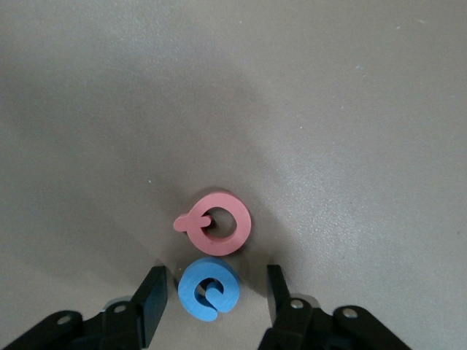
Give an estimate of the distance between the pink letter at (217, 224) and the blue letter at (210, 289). about 3.4 cm
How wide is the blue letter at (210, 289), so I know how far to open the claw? about 3.2 cm
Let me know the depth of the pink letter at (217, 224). about 15.0 cm
